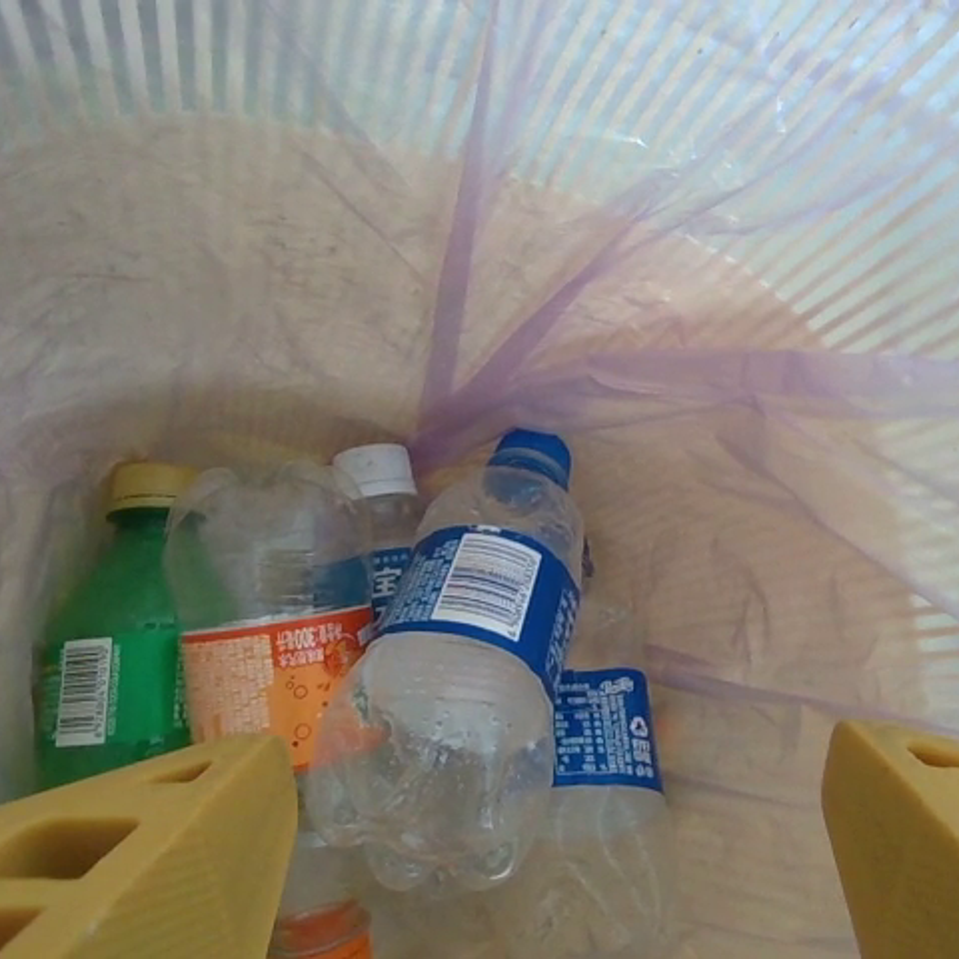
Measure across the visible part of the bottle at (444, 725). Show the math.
Real size ≈ 15.6 cm
Edge pixels: (404, 889), (518, 429)
Size in pixels = √((518 - 404)² + (889 - 429)²) = 474 px
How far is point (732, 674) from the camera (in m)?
0.246
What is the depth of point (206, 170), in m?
0.170
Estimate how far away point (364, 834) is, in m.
0.195
